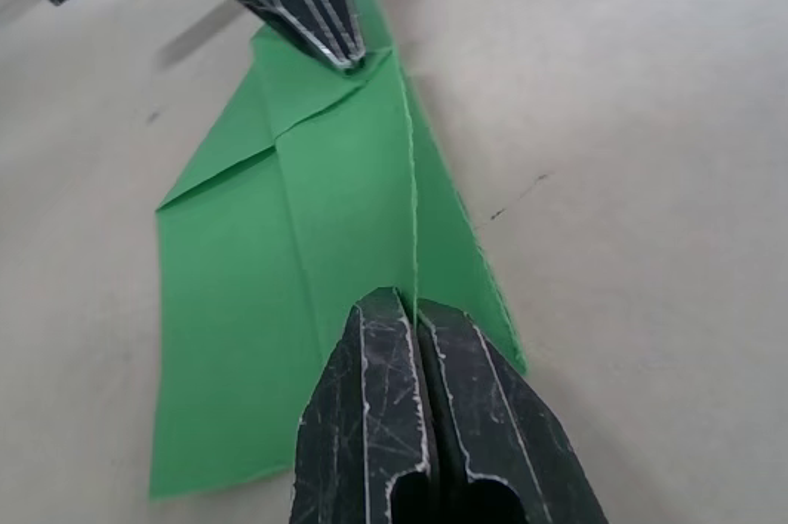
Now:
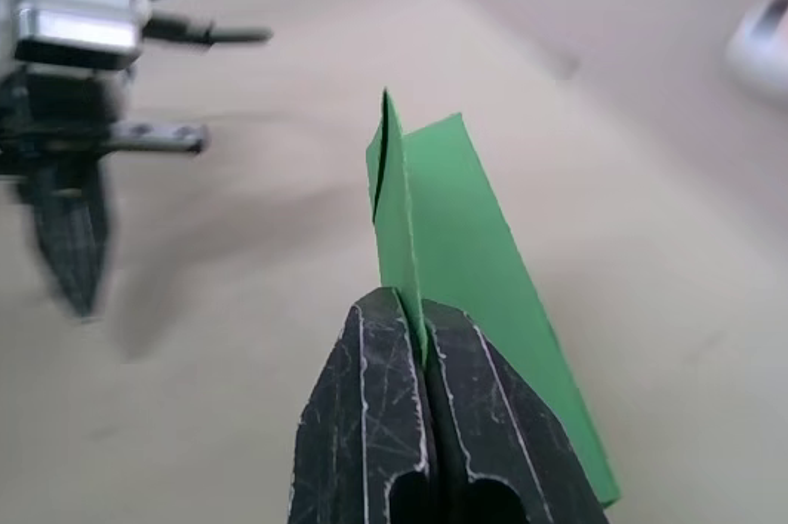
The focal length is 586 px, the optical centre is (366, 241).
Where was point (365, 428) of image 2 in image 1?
on the gripper
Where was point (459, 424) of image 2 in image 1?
on the gripper
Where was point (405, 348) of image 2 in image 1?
on the gripper
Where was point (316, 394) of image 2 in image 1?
on the gripper
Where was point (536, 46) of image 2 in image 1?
out of view
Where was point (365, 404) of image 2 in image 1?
on the gripper
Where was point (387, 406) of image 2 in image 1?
on the gripper
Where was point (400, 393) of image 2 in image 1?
on the gripper
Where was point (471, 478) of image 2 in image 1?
on the gripper
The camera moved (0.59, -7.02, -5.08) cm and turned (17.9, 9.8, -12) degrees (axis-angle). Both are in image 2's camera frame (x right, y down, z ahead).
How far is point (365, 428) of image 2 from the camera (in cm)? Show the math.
Match in image 1: it moves with the camera, so can't triangulate
Estimated depth ≈ 6.1 cm
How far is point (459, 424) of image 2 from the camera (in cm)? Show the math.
Match in image 1: it moves with the camera, so can't triangulate
Estimated depth ≈ 6.2 cm
